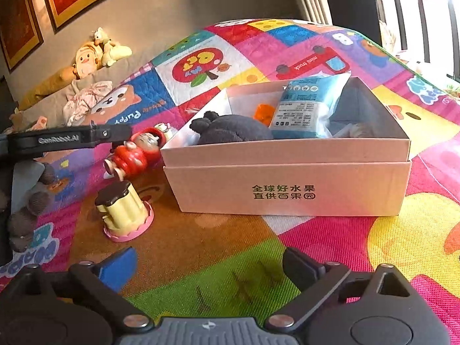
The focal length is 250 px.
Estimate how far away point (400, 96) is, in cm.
34.0
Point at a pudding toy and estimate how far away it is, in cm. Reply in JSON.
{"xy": [124, 213], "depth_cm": 22.0}
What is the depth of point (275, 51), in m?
0.483
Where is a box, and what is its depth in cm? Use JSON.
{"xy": [290, 182], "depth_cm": 17.5}
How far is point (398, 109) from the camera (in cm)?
31.3
